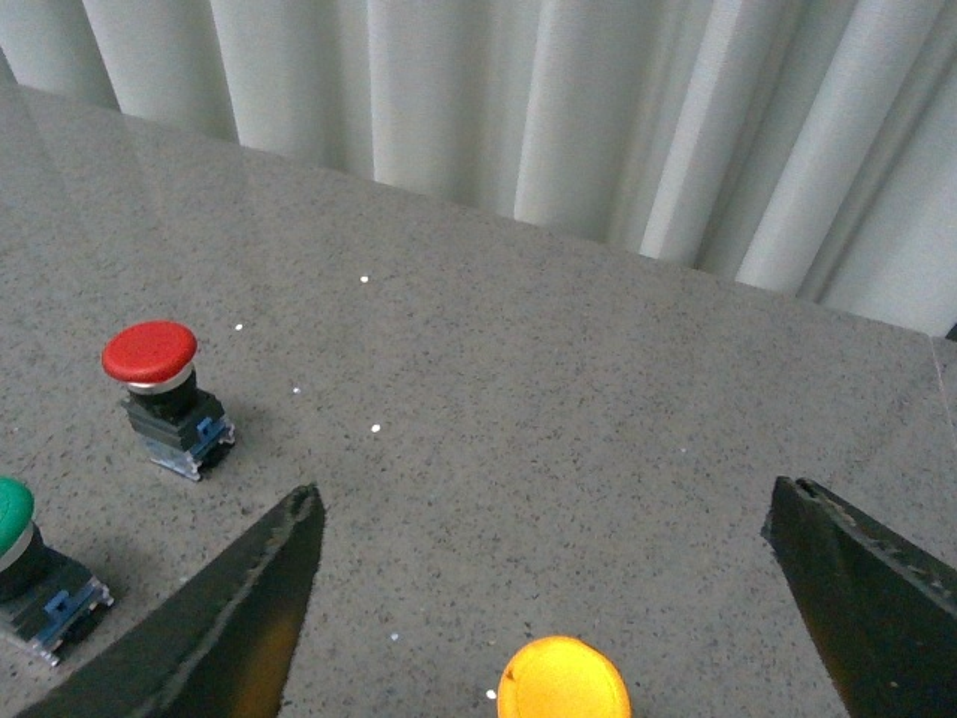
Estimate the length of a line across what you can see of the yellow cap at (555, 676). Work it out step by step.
True span ≈ 3.6 cm
Edges: (501, 676), (621, 676)
Span in pixels = 621 - 501 = 120 px
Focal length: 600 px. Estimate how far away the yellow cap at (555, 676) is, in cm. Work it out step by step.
Depth = focal length * true span / span in pixels = 600 * 3.6 / 120 = 18.0 cm
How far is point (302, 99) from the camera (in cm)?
57.2
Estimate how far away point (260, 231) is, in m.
0.48
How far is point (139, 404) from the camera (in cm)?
27.2
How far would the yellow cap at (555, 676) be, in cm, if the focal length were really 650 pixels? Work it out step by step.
Depth = focal length * true span / span in pixels = 650 * 3.6 / 120 = 19.5 cm
